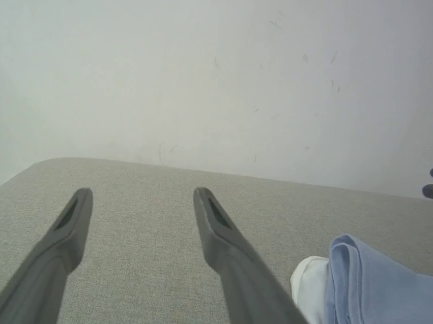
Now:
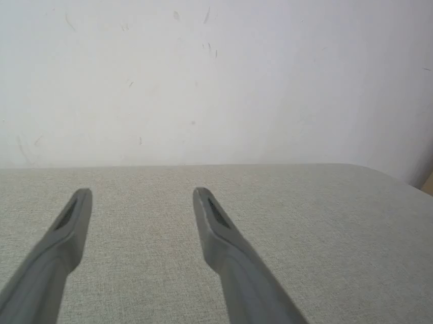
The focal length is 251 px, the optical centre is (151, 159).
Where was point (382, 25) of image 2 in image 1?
out of view
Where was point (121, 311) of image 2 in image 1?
[265, 257]
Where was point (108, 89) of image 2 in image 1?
[236, 113]
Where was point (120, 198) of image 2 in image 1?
[250, 196]
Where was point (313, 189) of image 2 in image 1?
[427, 219]
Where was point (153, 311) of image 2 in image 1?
[286, 263]
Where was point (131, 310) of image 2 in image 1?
[271, 258]
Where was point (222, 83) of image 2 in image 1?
[341, 115]
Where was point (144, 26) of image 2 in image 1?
[276, 66]
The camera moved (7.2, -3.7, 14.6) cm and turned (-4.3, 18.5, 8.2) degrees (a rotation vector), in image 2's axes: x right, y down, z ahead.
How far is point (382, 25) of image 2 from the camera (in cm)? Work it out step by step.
Same point in image 1: out of view, so can't triangulate
Depth ~ 55.8 cm
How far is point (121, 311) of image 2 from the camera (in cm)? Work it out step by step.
Same point in image 1: (265, 257)
Lens distortion: small
With the camera's turn undone = (265, 257) rotated by (4.3, -18.5, -8.2) degrees = (186, 218)
Disparity in y = 218 - 311 = -93 px
Pixels from centre = 218 - 159 = 59 px
Depth = (focal length * move down - pixels from centre * move ahead) / disparity = (251 * (-3.7) - 59 * 14.6) / (-93) = (-928.7 - 861.4) / (-93) = -1790.1 / (-93) = 19.2 cm
